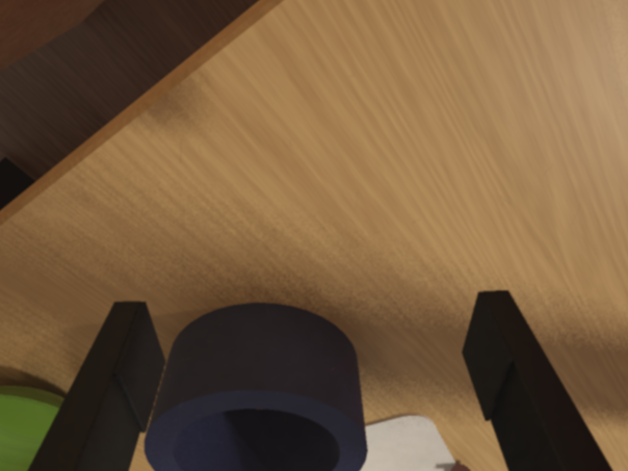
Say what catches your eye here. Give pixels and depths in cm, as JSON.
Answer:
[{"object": "bowl", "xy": [17, 425], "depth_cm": 27.1}]

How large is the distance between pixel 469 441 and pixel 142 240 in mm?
241

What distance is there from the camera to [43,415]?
0.869 feet

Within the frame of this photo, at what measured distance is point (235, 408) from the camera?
0.618 ft

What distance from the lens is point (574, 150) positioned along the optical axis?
0.174 metres

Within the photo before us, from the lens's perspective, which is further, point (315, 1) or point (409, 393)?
point (409, 393)

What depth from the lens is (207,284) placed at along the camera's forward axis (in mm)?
212

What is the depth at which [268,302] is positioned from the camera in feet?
0.721

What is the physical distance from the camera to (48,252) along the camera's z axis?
0.199 metres

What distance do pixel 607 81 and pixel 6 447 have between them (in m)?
0.356

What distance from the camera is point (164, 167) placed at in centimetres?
17.6

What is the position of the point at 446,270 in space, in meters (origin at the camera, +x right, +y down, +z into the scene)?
(0.061, 0.016, 0.210)

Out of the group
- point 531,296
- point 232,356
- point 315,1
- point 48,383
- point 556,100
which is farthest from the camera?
point 48,383

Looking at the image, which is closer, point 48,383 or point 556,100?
point 556,100

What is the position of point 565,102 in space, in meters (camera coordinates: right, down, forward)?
(0.089, -0.047, 0.163)

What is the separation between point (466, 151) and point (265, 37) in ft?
0.274

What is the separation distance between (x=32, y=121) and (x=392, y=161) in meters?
1.008

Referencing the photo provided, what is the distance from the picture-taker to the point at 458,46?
0.495ft
